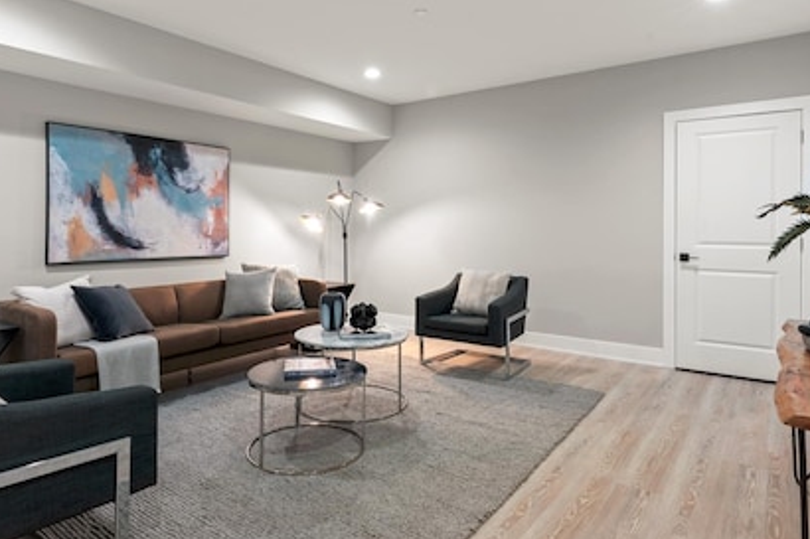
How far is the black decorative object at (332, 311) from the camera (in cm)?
339.6
